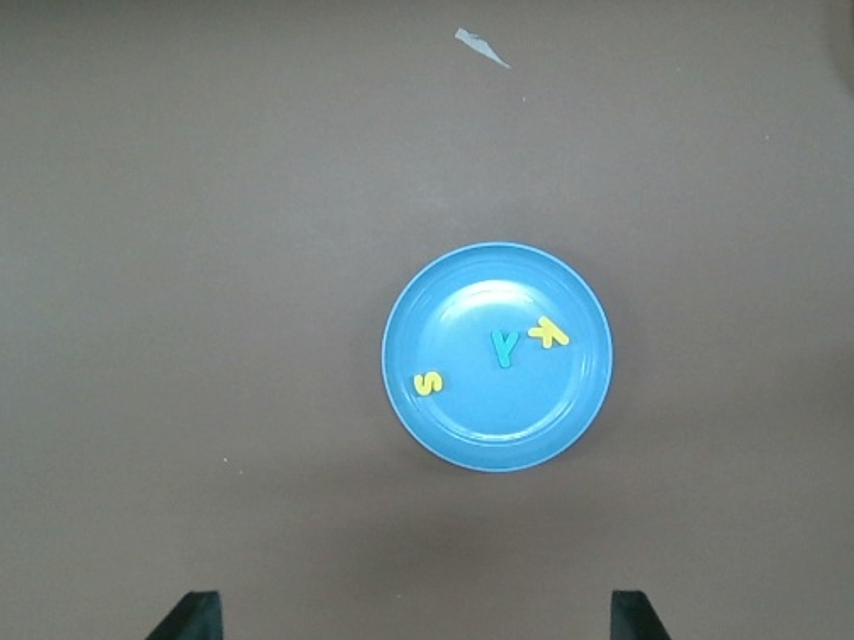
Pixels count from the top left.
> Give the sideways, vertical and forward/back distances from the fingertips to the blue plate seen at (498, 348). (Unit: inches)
right: 1.7 / up: 1.3 / forward: 16.5
